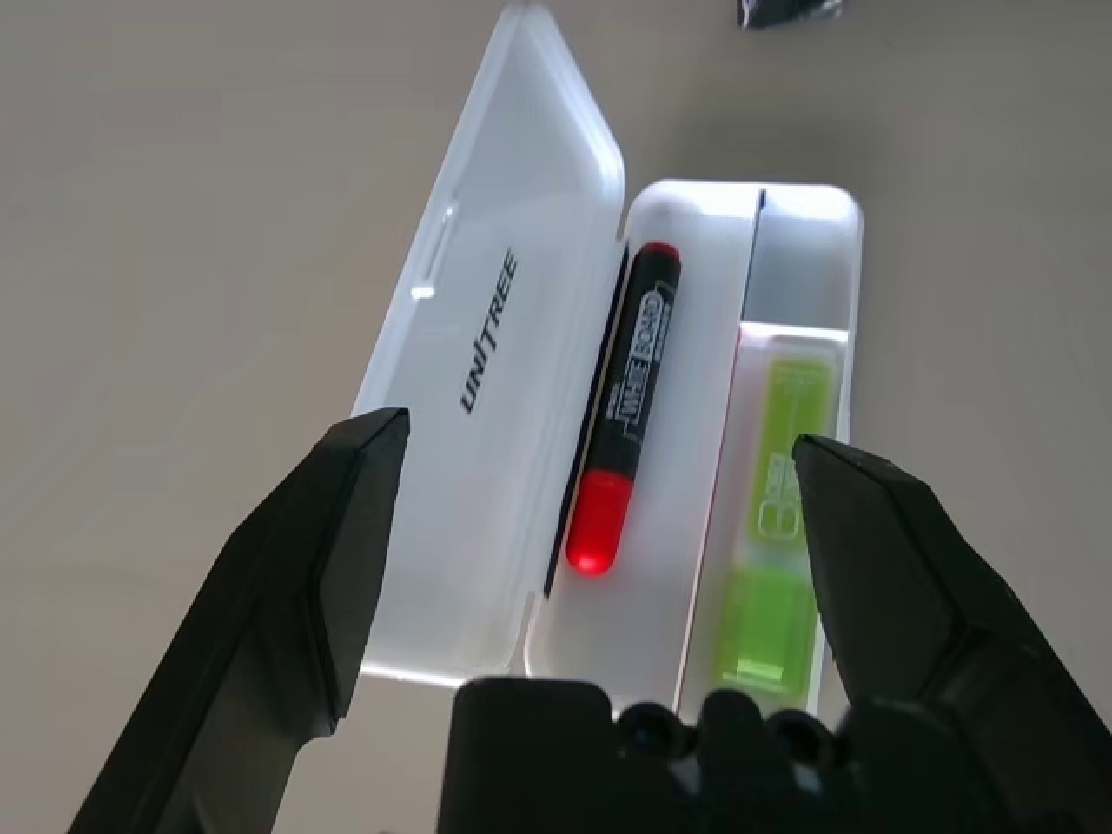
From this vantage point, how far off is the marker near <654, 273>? 25.6 cm
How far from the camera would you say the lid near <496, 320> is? 21.4 cm
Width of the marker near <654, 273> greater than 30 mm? no
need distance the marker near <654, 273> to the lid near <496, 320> 7.3 cm
